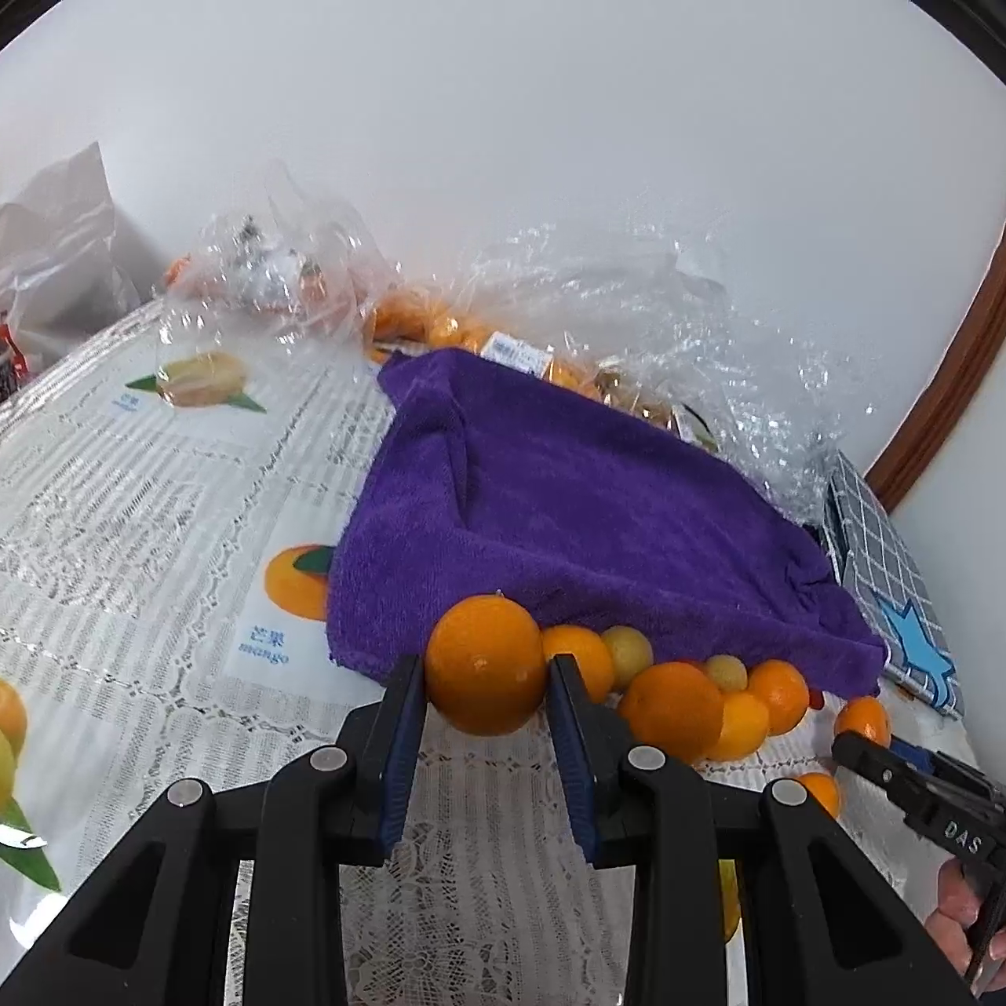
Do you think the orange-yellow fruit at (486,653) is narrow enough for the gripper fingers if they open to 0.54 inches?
no
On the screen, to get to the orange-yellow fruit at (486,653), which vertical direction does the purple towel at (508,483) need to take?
down
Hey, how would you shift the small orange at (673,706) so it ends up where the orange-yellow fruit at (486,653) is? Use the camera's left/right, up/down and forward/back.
2.5 inches left, 1.2 inches up and 1.5 inches back
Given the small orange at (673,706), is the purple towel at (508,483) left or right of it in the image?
left
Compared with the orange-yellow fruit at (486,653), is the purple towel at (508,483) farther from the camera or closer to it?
farther
